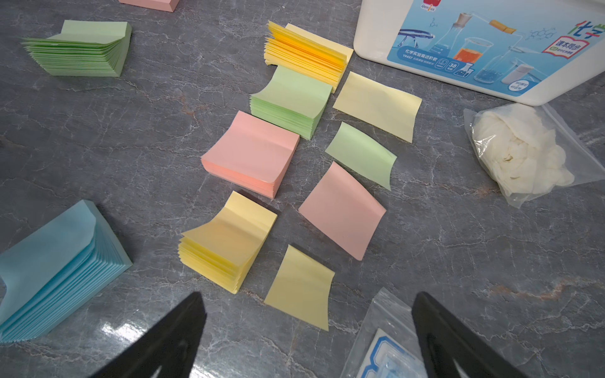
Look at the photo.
How long is it, the green page at (354,148), in inches?
3.0 in
i need the depth for the pink page at (341,209)
Answer in inches.
8.9 in
Is the pink page at (341,209)'s width under 1 in?
no
Width of the green page at (354,148) greater than 0.8 in?
yes
what is distance between the pink page at (341,209) and the green page at (354,148)
Answer in inches.
2.8 in
